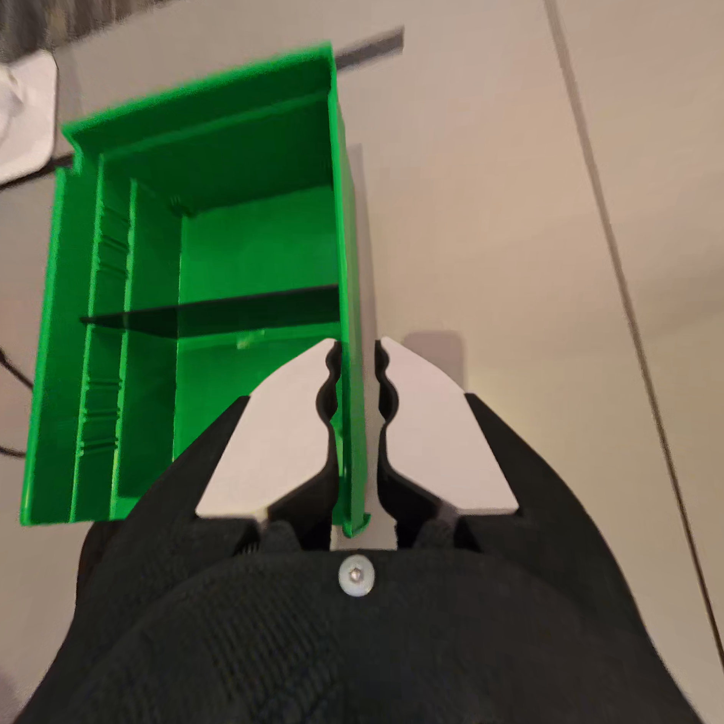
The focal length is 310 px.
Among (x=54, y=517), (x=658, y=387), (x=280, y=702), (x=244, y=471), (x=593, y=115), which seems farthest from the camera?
(x=593, y=115)

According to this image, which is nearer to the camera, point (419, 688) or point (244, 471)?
point (419, 688)

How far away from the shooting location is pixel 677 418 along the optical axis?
0.212 metres

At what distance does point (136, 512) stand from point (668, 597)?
0.303m

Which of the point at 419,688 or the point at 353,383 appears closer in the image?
the point at 419,688

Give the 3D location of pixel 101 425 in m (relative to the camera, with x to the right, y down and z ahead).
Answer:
(-0.189, 0.045, 0.222)

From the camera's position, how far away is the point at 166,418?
27.1cm

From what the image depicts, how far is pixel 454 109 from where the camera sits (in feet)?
0.893

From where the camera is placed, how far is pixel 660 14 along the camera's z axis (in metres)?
0.245

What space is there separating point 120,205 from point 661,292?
1.380 feet

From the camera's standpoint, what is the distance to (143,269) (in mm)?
262

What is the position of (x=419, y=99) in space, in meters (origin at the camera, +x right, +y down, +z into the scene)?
(0.051, -0.240, 0.281)

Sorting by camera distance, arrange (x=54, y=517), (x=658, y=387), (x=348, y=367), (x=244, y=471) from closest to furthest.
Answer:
(x=244, y=471)
(x=348, y=367)
(x=54, y=517)
(x=658, y=387)

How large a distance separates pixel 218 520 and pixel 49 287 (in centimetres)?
24.2

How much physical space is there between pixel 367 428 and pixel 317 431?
0.575ft

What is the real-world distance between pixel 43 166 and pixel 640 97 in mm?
633

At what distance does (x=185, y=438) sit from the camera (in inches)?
10.85

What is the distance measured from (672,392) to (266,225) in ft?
1.140

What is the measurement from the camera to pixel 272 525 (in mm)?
61

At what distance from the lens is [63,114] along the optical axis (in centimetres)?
38.3

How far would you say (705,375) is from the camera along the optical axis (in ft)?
0.696

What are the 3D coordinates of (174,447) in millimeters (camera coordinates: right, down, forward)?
(-170, 76, 276)

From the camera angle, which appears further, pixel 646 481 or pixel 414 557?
pixel 646 481
